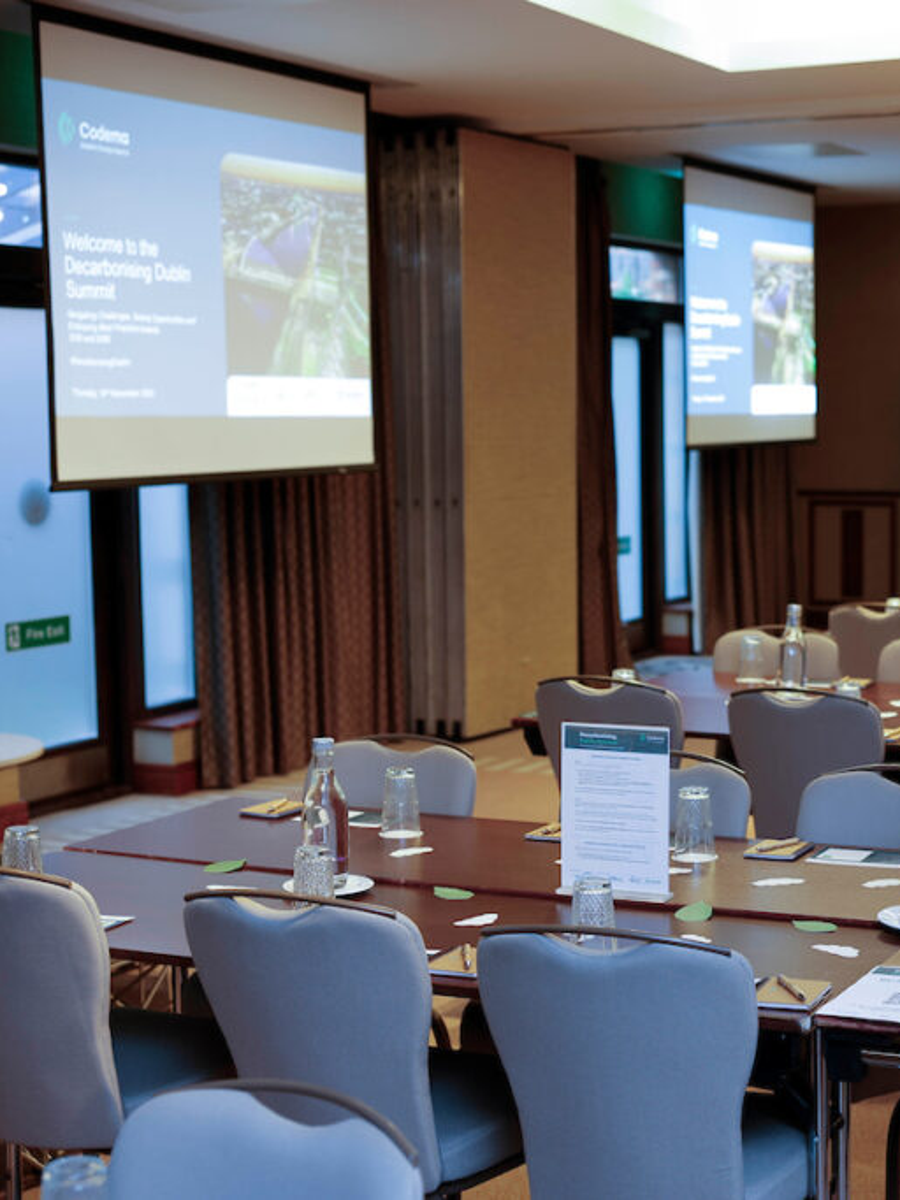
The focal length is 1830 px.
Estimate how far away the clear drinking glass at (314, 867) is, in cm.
335.6
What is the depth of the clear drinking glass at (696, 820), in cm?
367.0
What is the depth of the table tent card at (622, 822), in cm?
332.6
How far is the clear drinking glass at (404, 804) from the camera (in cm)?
391.0
